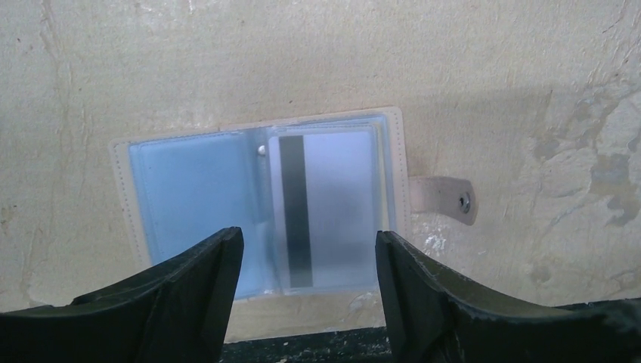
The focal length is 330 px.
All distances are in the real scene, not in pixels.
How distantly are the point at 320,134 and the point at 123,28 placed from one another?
117 millimetres

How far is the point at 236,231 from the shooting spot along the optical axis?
0.142 meters

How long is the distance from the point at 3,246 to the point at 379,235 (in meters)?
0.210

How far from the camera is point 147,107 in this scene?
176 millimetres

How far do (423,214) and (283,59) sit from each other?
121 millimetres

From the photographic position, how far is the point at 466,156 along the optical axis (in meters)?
0.192

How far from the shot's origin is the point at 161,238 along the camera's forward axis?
0.589 feet

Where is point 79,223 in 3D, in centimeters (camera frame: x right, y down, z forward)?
(-13.9, 2.3, 18.3)

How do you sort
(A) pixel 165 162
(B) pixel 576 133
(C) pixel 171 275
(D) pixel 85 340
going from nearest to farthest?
1. (D) pixel 85 340
2. (C) pixel 171 275
3. (A) pixel 165 162
4. (B) pixel 576 133

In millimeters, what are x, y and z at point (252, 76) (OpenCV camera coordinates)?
(-39, -58, 177)

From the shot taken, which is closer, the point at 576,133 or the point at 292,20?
the point at 292,20

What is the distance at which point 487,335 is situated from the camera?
51mm

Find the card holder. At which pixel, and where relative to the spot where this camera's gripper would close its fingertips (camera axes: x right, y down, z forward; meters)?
(189,189), offset (-0.066, -0.021, 0.028)

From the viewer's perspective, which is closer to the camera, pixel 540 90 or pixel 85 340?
pixel 85 340

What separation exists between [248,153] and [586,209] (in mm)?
211

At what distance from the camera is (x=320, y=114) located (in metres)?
0.183

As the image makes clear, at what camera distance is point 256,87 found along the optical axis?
0.178m

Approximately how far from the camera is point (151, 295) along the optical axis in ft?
0.245
